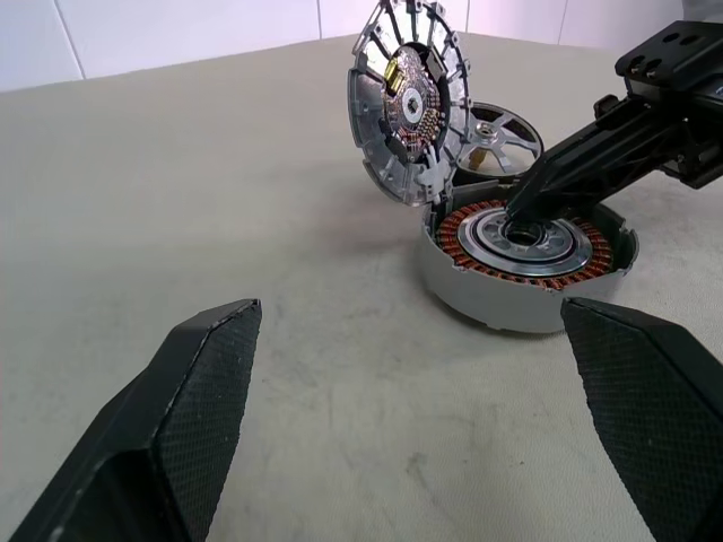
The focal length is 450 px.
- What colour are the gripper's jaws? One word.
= Black
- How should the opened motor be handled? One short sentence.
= Hold it by the outer housing and avoid touching the exposed windings.
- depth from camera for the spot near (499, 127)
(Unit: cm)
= 24.7
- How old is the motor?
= Can't tell from the photo.
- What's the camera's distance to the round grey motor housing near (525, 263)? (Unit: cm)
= 17.9
